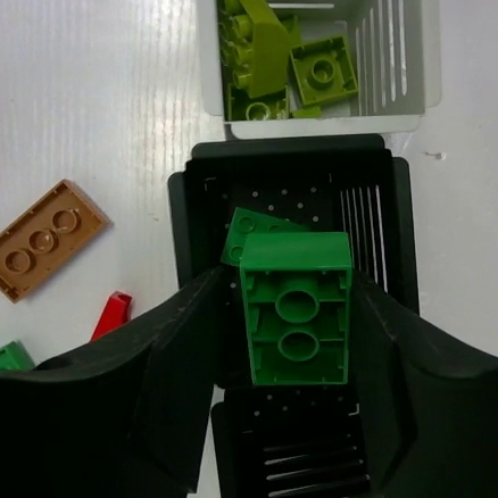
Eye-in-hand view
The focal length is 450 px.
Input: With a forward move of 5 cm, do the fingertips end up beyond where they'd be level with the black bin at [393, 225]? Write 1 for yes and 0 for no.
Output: 1
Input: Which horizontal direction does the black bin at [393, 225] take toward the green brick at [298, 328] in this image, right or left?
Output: left
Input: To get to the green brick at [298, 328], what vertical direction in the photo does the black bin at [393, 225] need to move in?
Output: down
